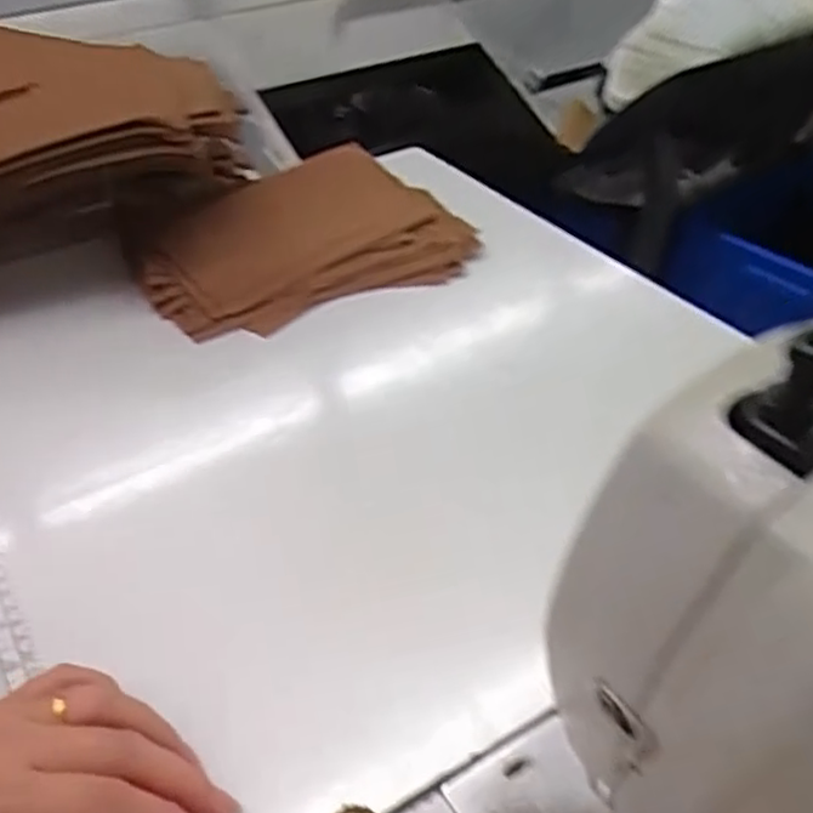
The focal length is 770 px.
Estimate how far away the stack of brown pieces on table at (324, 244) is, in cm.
61.1
